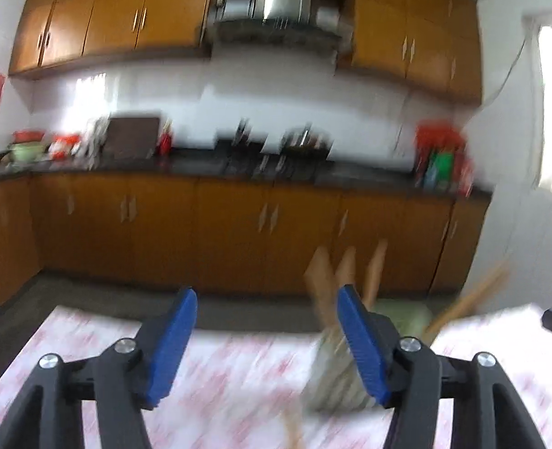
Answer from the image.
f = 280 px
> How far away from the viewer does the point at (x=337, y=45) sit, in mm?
Around 1469 millimeters
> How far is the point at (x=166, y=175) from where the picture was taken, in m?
Around 1.334 meters
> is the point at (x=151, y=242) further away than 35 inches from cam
Yes
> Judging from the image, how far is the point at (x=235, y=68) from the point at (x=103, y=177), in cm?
Around 113.7 centimeters
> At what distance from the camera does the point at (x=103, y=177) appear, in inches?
Around 50.8 inches
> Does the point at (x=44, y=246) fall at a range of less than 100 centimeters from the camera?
No
